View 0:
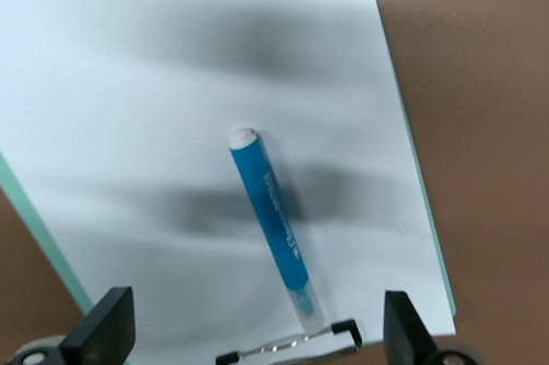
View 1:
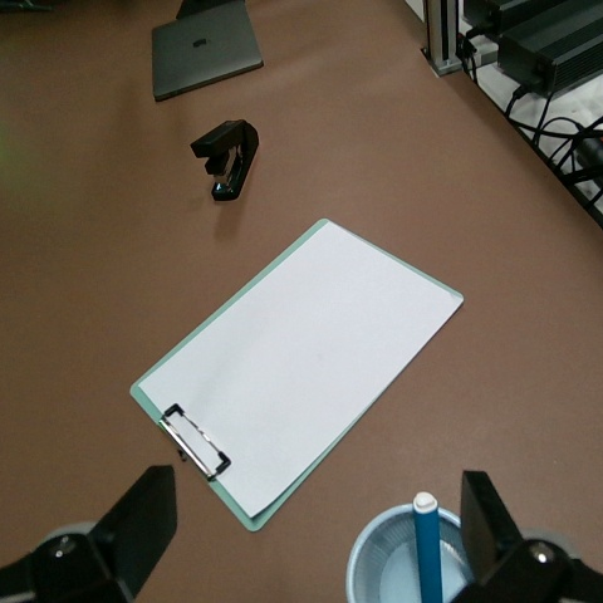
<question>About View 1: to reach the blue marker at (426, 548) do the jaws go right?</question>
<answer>Yep.</answer>
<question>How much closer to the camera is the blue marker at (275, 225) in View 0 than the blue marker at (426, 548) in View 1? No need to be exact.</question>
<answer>7 centimetres.</answer>
